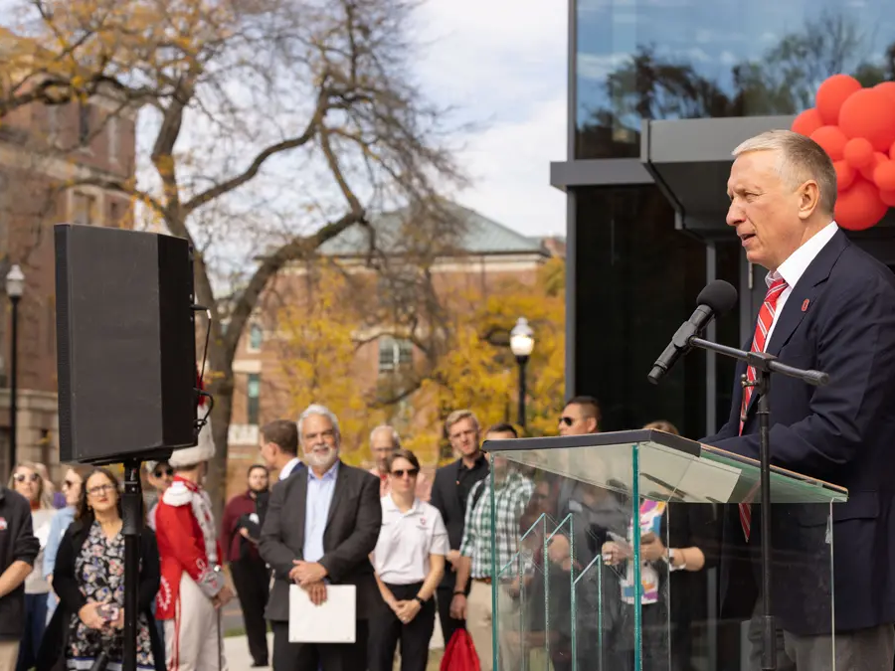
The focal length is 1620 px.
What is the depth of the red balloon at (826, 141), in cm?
794.5
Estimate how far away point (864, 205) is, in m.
7.93
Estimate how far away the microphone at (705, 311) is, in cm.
380.7
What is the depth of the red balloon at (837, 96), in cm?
805.5
